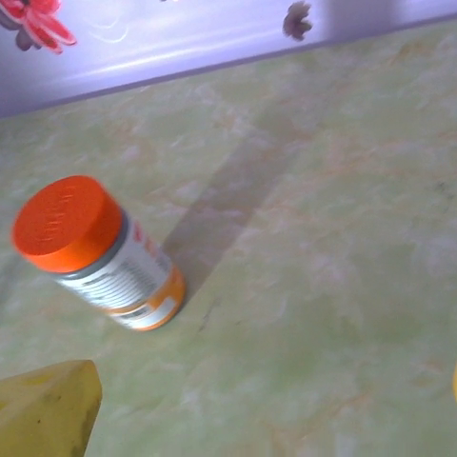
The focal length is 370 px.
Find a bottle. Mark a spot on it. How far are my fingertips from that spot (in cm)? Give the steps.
Where the fingertips would meet: at (276, 374), depth ≈ 9.3 cm
Bottle: at (72, 230), depth ≈ 17.8 cm
Ahead = object depth - fingertip depth = 17.8 - 9.3 = 8.5 cm
Right of the fingertips ≈ -9.7 cm
Down from the fingertips ≈ -3.6 cm
Total distance = √(ahead² + right² + down²) = √(8.5² + (-9.7)² + (-3.6)²) = 13.4 cm
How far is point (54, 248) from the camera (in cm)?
17.4
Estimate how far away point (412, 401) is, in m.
0.202
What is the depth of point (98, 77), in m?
0.458
